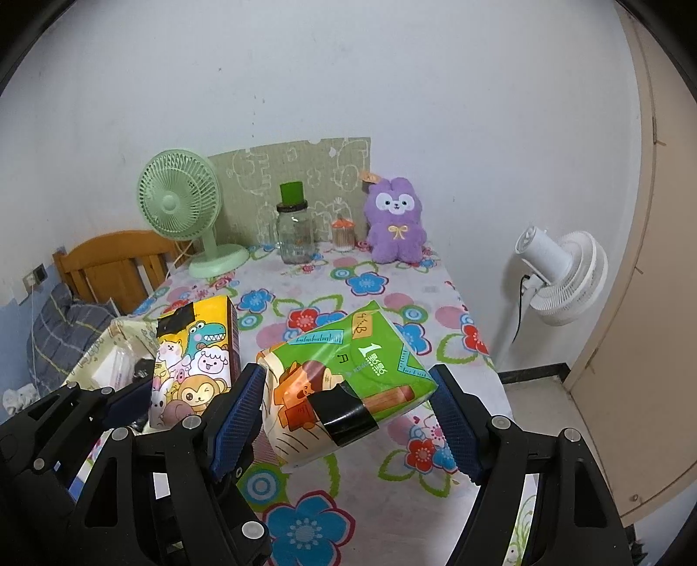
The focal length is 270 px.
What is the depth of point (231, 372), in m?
0.12
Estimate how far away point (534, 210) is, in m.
0.65
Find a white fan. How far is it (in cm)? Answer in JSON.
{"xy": [570, 268], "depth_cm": 51.6}
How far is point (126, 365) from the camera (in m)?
0.24
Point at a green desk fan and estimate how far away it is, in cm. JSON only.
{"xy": [177, 185], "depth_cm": 43.1}
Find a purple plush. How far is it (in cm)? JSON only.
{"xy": [393, 205], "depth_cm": 58.3}
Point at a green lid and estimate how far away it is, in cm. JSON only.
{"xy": [291, 191], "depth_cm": 54.2}
